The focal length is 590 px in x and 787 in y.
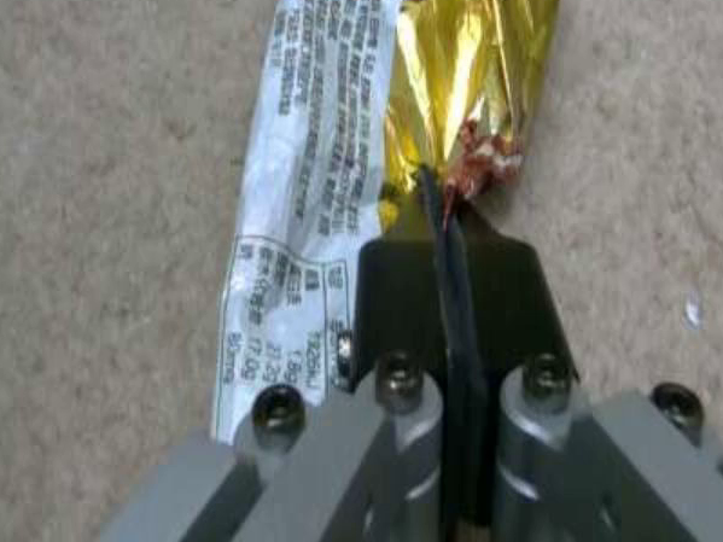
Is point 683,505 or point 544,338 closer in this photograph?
point 683,505

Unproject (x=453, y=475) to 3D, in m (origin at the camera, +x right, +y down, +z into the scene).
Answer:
(0.016, 0.027, 0.103)

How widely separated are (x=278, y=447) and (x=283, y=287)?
0.187ft

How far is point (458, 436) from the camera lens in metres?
0.101

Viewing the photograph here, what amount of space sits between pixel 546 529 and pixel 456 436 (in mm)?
18

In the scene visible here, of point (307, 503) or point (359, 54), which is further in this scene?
point (359, 54)

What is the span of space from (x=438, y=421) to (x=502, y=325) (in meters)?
0.022

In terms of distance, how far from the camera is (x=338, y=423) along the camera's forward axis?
0.266 feet

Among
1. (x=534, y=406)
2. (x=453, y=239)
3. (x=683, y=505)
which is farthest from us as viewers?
(x=453, y=239)

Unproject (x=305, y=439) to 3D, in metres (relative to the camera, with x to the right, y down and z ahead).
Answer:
(-0.007, 0.017, 0.079)

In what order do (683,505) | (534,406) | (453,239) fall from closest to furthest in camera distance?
1. (683,505)
2. (534,406)
3. (453,239)

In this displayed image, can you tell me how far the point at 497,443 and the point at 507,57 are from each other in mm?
84

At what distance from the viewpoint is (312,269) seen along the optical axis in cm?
14.4

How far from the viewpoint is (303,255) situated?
145 millimetres

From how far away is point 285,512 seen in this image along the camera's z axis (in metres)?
0.070

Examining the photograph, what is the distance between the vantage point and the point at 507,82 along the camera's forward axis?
148mm

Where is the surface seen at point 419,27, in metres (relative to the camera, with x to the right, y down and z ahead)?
(0.015, -0.049, 0.156)

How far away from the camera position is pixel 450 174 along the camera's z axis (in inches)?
5.76

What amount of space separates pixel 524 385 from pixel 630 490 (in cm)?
2.3

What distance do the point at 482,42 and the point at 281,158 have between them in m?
0.057

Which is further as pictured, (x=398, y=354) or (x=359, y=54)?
(x=359, y=54)

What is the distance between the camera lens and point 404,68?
15.5 cm

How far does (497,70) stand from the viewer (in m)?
0.149
